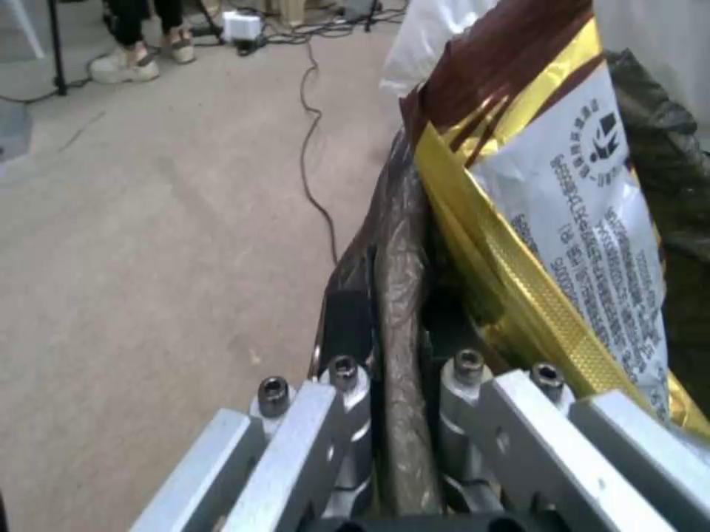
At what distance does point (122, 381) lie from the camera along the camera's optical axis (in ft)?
1.996

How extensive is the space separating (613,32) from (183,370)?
818 millimetres

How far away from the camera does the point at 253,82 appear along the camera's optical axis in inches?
54.07

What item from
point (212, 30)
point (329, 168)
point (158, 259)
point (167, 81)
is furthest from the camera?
point (212, 30)

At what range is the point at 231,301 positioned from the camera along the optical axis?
0.712 metres

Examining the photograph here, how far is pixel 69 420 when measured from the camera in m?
0.568

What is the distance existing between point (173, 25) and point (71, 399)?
1.308 m

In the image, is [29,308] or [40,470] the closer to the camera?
[40,470]

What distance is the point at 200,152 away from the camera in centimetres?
106.1

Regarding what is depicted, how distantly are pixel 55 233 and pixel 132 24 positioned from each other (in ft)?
2.612

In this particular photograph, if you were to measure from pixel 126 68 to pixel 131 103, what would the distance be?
0.627 feet

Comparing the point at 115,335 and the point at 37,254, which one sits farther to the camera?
the point at 37,254

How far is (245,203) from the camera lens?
908 millimetres

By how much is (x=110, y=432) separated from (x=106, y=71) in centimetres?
126.6

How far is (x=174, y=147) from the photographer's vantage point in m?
1.081

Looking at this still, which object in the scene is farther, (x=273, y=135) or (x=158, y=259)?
(x=273, y=135)

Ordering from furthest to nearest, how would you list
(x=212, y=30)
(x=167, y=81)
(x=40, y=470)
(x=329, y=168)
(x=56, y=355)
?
(x=212, y=30), (x=167, y=81), (x=329, y=168), (x=56, y=355), (x=40, y=470)

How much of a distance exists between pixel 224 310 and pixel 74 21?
6.394ft

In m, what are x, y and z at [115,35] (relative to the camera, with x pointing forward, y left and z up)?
(1.343, 0.889, 0.656)

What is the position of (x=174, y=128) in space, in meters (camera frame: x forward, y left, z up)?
(1.154, 0.572, 0.336)

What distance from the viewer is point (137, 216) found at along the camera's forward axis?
0.880 meters

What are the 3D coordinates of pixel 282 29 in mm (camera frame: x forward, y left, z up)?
(1755, 349, 874)

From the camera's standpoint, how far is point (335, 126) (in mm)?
1144
